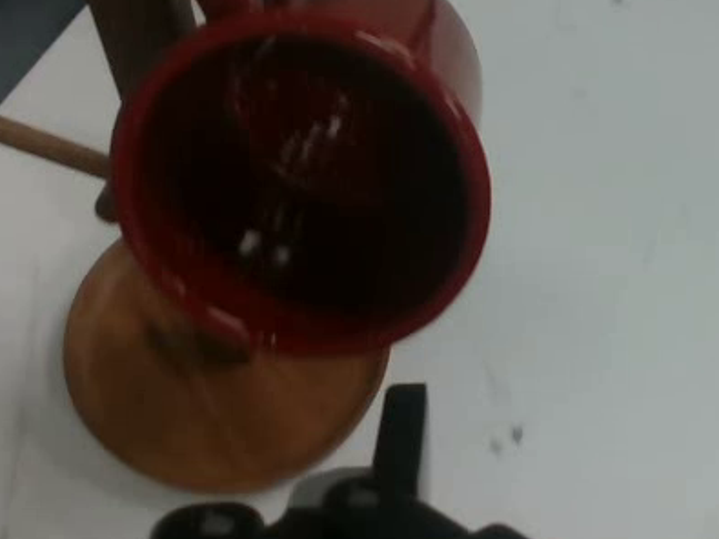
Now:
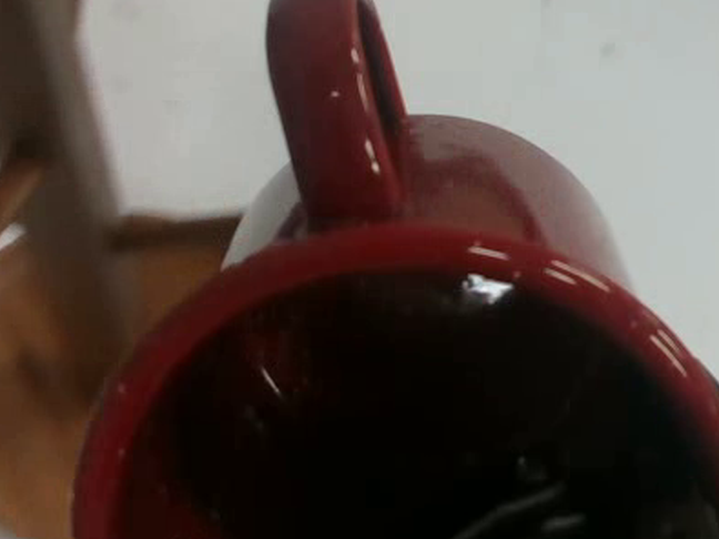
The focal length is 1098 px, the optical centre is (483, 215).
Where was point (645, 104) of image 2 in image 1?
[659, 44]
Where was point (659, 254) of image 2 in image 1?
[690, 173]
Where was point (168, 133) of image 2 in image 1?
hidden
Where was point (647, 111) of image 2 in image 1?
[661, 50]
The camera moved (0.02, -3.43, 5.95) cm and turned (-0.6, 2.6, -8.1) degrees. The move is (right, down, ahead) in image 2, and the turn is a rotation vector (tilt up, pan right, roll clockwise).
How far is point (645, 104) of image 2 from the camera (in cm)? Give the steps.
Match in image 1: (659, 44)
Lens distortion: small
Without the rotation = (659, 44) rotated by (0.6, -2.6, 8.1) degrees = (632, 56)
Shift in y = 56 - 104 = -48 px
Pixels from centre = 56 - 215 = -159 px
Depth = (focal length * move down - pixels from centre * move ahead) / shift = (1098 * (-3.43) - (-159) * 5.95) / (-48) = (-3766.14 - (-946.05)) / (-48) = -2820.09 / (-48) = 58.8 cm
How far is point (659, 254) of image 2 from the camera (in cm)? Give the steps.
Match in image 1: (690, 173)
Lens distortion: small
Without the rotation = (690, 173) rotated by (0.6, -2.6, 8.1) degrees = (644, 188)
Shift in y = 188 - 254 = -66 px
Pixels from centre = 188 - 215 = -27 px
Depth = (focal length * move down - pixels from centre * move ahead) / shift = (1098 * (-3.43) - (-27) * 5.95) / (-66) = (-3766.14 - (-160.65)) / (-66) = -3605.49 / (-66) = 54.6 cm
